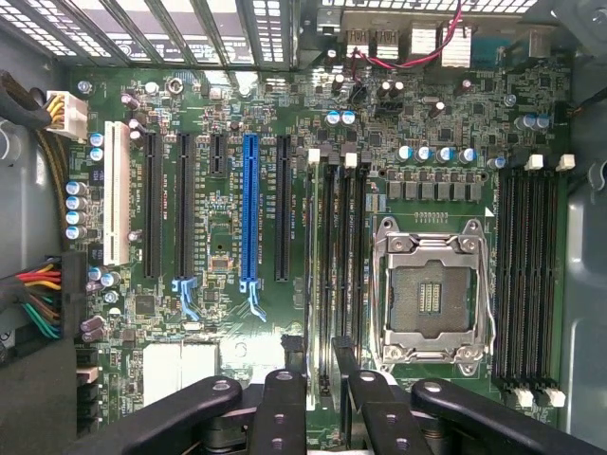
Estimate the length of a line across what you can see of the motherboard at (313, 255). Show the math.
Real size ≈ 30.7 cm
Opposite edges: (89, 261), (562, 249)
Size in the image = sqrt((562 - 89)^2 + (261 - 249)^2) = 473 px
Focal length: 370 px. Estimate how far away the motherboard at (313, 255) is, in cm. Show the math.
Distance = focal length * real size / size in the image = 370 * 30.7 / 473 = 24.0 cm
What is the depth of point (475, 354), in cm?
24.2
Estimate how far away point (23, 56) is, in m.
0.20
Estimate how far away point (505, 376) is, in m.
0.24
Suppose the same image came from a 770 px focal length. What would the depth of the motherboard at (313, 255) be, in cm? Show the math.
Distance = focal length * real size / size in the image = 770 * 30.7 / 473 = 50.0 cm
